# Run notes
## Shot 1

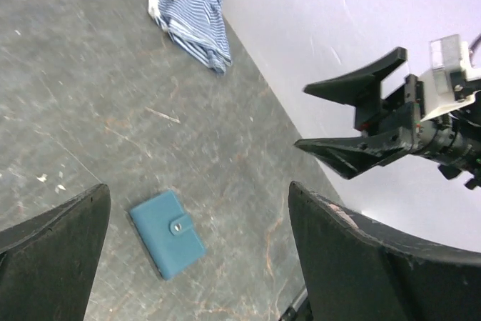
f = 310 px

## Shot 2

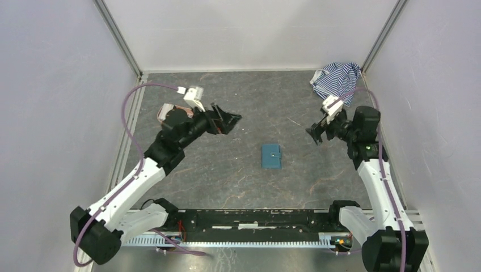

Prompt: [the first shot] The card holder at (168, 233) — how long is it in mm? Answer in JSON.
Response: {"estimate_mm": 105}

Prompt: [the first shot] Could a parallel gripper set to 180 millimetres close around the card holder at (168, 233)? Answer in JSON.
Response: {"estimate": true}

